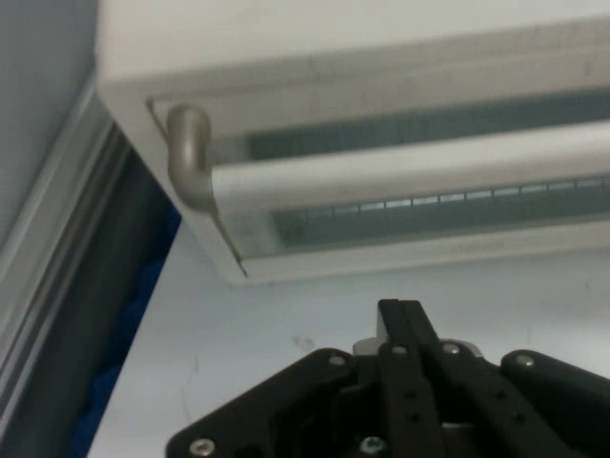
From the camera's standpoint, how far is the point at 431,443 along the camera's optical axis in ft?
0.32

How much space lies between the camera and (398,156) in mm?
251

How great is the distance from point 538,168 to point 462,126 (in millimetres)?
70

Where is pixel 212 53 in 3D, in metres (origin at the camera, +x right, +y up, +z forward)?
(-0.041, 0.077, 0.256)

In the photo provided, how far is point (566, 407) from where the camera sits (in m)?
0.13

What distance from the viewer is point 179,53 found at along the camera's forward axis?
258mm

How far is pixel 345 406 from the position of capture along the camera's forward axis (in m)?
0.13

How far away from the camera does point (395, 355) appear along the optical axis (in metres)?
0.13

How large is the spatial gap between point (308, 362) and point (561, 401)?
0.185ft

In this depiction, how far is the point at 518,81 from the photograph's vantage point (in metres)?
0.27

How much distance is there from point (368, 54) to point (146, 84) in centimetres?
10.0

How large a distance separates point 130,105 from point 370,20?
116 mm

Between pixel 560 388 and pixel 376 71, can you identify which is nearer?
pixel 560 388

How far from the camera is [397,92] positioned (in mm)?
274

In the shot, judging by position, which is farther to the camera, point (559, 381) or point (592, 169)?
point (592, 169)

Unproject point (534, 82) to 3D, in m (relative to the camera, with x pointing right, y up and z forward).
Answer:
(0.108, 0.069, 0.275)

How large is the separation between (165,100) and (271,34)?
5.8 cm

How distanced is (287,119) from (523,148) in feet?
0.36

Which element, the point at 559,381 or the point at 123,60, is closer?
the point at 559,381

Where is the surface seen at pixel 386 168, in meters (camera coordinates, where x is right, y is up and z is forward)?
(0.035, 0.026, 0.248)

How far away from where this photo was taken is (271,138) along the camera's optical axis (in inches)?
12.18
